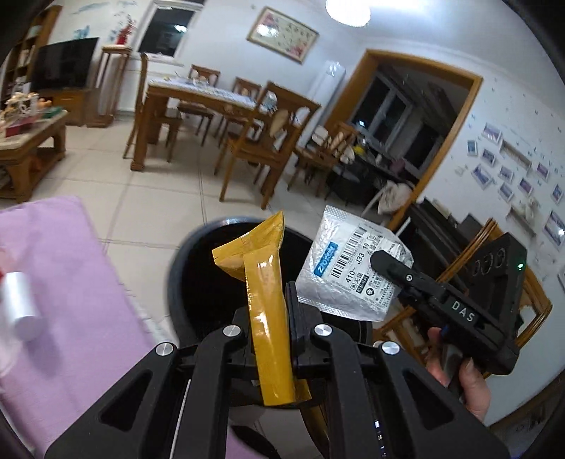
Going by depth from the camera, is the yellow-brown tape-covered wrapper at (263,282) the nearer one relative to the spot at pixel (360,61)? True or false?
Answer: True.
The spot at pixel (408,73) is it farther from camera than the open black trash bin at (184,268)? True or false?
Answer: True.
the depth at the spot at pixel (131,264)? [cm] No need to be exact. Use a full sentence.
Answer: In this image, the depth of the spot at pixel (131,264) is roughly 93 centimetres.
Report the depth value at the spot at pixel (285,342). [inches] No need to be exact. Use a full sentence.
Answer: From the lens, the spot at pixel (285,342) is about 3 inches away.
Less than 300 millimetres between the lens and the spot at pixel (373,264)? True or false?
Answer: True.
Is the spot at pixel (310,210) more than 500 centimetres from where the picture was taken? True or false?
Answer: False.
